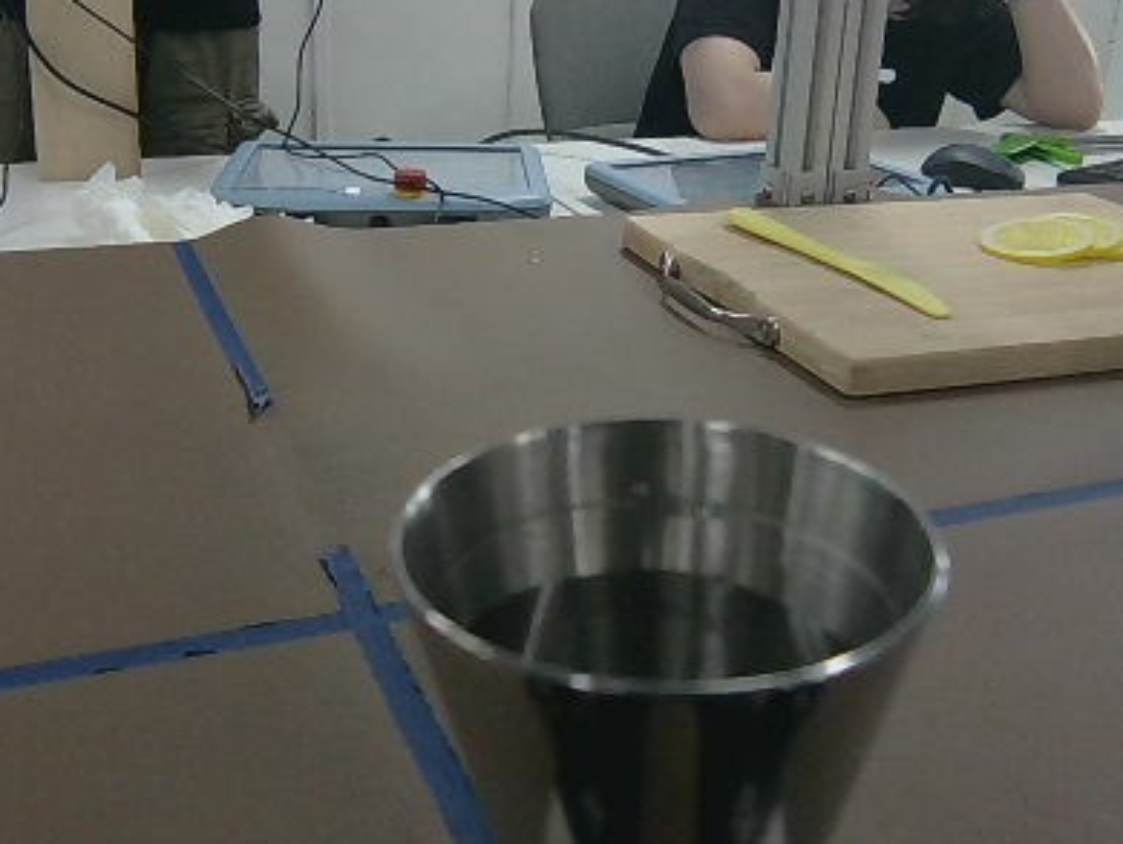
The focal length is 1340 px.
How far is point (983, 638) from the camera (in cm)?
38.5
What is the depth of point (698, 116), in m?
1.63
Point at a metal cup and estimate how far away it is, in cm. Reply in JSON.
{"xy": [721, 698], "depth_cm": 17.0}
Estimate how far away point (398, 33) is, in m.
2.73
